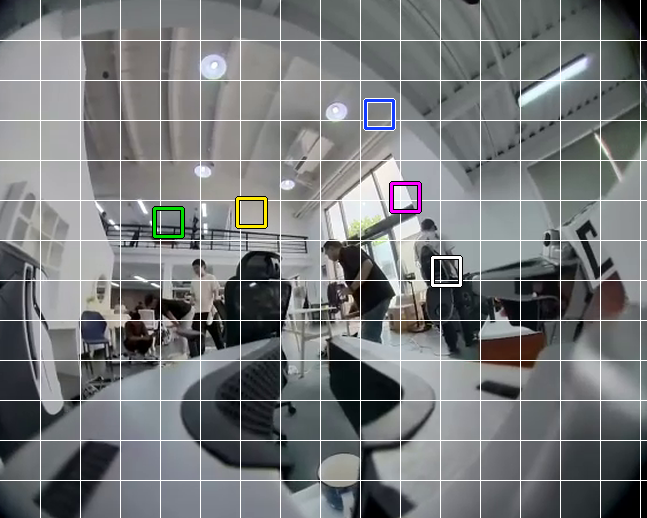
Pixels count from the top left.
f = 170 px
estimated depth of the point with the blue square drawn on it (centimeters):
401
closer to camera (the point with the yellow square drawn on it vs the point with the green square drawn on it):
point with the green square drawn on it
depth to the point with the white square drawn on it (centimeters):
174
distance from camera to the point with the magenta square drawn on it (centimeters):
425
